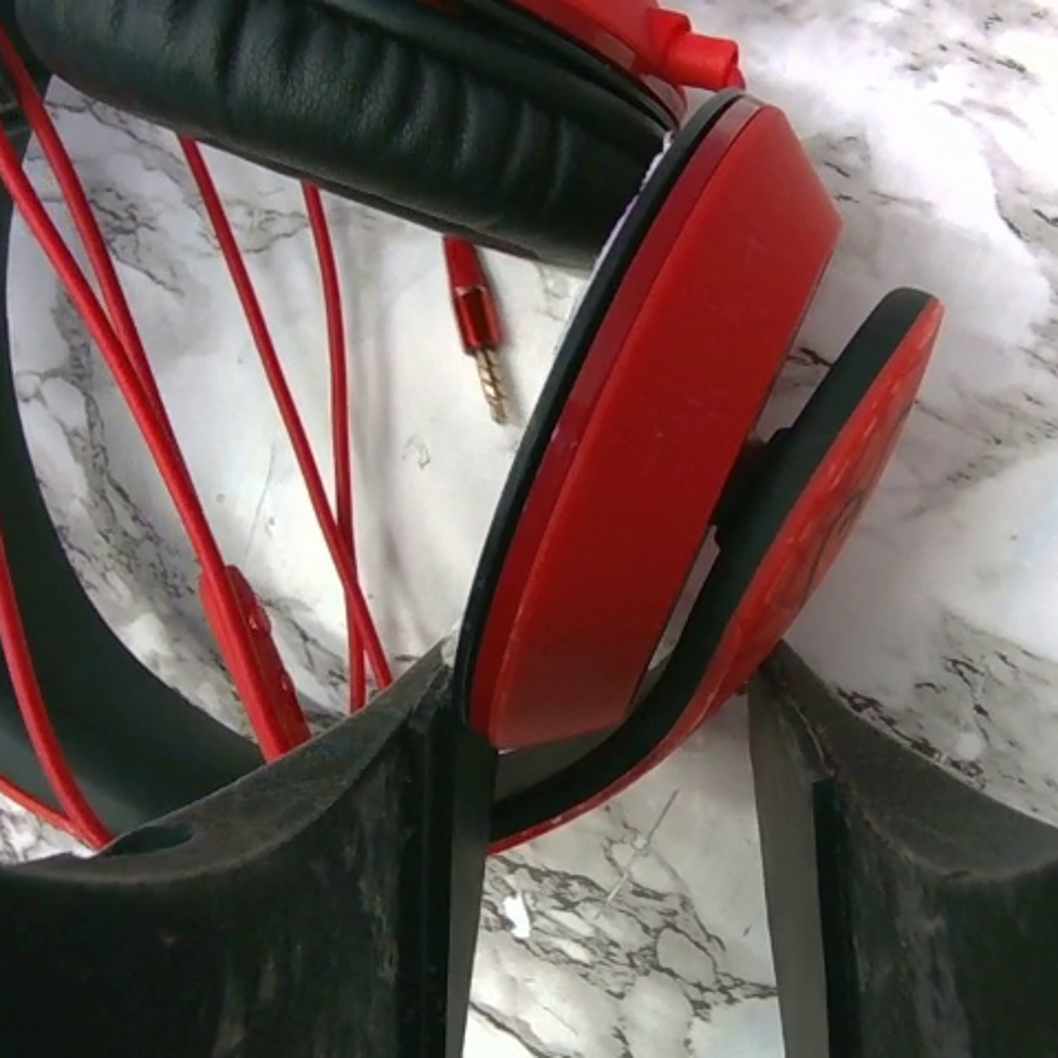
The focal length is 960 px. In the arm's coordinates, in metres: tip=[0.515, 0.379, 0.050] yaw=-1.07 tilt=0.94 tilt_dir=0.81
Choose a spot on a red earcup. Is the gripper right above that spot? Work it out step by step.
Red earcup: pixel (653, 419)
Spot straight below the gripper: (684, 638)
Gap right in the picture ≈ 0.024 m (measured in the arm's xy plane; from this camera angle, the point appears left of the landing spot)
Gap up in the picture ≈ 0.030 m
Picture right, in the arm's axes = (cos(yaw), sin(yaw)) = (cos(-1.07), sin(-1.07)) = (0.480, -0.877)
Picture up, in the arm's axes = (-sin(yaw), cos(yaw)) = (0.877, 0.480)
Move = gap right * picture right + gap up * picture up = 0.024 * (0.480, -0.877) + 0.030 * (0.877, 0.480) = (0.038, -0.007) m
Goal = tip + move = (0.515, 0.379) + (0.038, -0.007) = (0.553, 0.372) m
Length of the move = sqrt(0.038^2 + (-0.007)^2) = 0.039 m
Lined up (within 0.02 m)? 0.039 >= 0.02, so no
